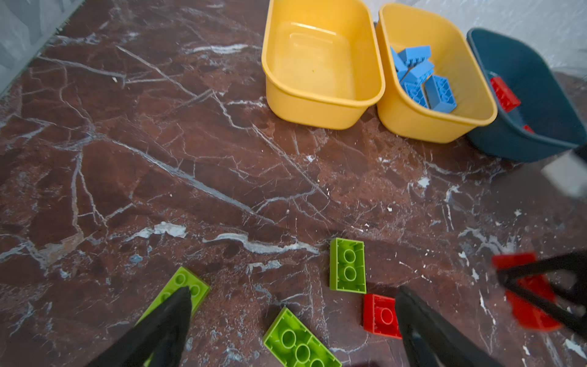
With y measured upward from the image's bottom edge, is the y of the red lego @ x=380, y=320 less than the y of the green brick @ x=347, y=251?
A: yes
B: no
A: yes
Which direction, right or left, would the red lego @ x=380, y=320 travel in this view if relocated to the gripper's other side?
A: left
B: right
A: left
